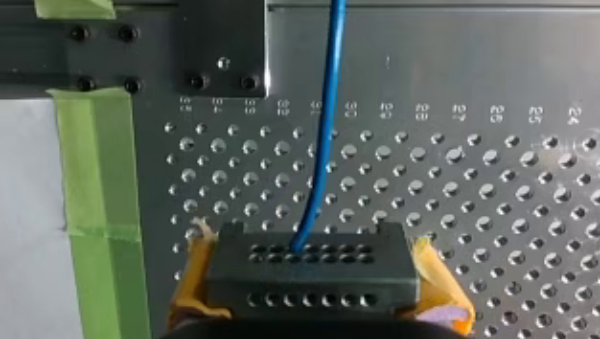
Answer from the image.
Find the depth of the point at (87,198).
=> About 38.0 centimetres.
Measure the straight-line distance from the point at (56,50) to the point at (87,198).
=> About 9.5 centimetres.
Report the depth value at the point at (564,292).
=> About 34.2 centimetres.
